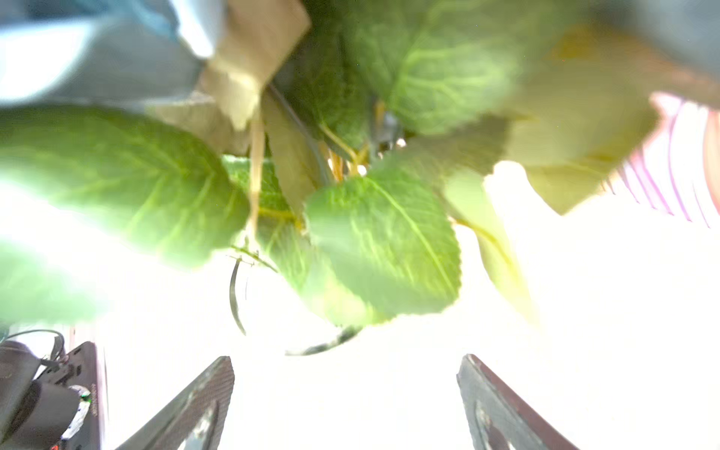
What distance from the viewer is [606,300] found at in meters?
0.305

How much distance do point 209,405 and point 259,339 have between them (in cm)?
29.7

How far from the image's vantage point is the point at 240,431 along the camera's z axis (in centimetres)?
28.5

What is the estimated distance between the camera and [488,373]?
0.079m

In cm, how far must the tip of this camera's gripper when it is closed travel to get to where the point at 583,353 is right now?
32.5

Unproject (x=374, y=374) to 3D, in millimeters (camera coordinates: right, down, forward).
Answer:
(31, 166, 298)

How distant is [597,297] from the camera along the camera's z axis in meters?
0.308

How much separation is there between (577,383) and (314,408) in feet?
0.921

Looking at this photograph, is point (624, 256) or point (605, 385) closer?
point (605, 385)

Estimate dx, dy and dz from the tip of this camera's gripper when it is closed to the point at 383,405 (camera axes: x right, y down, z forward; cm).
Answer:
(3.8, 13.6, 18.2)

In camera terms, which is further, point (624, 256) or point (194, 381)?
point (624, 256)

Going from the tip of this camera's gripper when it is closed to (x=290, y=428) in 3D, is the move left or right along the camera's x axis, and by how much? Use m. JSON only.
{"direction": "left", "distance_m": 0.064}

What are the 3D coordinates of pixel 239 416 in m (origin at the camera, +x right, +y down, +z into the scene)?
(-0.128, 0.210, 0.295)

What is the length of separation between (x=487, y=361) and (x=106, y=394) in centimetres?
49.2

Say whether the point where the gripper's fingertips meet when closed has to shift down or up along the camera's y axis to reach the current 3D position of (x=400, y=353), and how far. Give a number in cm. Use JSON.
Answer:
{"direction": "down", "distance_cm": 9.6}

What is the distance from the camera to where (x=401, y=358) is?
304 millimetres

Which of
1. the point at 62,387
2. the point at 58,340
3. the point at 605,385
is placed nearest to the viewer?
the point at 605,385

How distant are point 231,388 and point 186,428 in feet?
0.084

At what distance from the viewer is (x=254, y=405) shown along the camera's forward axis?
30.0 cm

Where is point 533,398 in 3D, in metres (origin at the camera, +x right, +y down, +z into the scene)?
(0.191, 0.167, 0.259)

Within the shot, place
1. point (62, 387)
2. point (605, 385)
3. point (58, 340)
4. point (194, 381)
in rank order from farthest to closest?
point (58, 340), point (62, 387), point (605, 385), point (194, 381)

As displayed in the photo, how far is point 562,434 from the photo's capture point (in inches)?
9.41

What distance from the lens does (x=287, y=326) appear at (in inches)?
13.95

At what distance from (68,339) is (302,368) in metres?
0.389

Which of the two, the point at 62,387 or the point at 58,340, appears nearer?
the point at 62,387

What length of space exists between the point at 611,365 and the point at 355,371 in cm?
27.2

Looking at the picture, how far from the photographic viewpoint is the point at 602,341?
0.279 metres
